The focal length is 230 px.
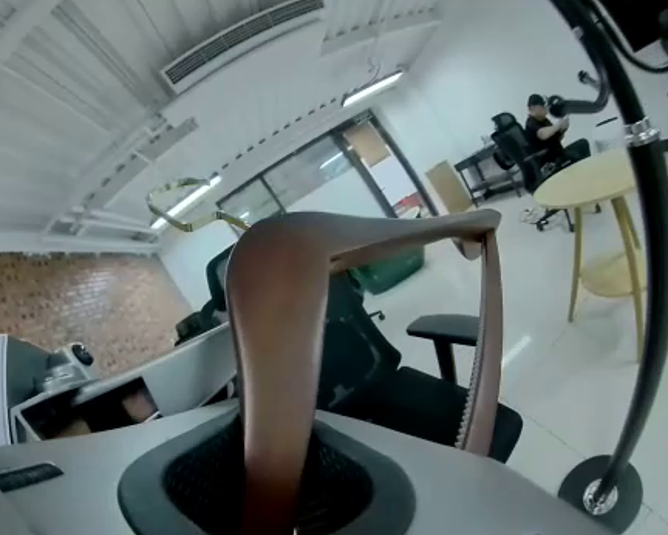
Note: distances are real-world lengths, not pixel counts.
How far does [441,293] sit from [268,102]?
12.114ft

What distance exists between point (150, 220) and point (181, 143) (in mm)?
2228

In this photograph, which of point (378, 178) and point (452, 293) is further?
point (378, 178)

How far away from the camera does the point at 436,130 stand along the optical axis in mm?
5072

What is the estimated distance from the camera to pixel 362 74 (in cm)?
408.6

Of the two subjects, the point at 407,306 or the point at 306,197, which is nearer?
the point at 407,306

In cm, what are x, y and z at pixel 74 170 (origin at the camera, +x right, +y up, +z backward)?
(-269.2, 114.1, -144.9)

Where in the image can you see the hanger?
(283, 333)

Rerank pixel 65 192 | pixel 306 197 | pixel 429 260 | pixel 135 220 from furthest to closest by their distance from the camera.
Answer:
pixel 306 197
pixel 429 260
pixel 135 220
pixel 65 192

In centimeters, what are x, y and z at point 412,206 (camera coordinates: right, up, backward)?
(191.6, 146.1, -573.3)

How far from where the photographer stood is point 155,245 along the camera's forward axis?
12.860 ft

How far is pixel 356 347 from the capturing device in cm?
89.4

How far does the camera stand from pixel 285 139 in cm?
453.7

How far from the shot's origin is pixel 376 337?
0.91m

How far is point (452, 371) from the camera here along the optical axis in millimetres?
772

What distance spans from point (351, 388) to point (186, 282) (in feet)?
15.17

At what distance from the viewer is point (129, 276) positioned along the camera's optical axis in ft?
9.16

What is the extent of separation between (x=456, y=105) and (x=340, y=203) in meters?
3.25
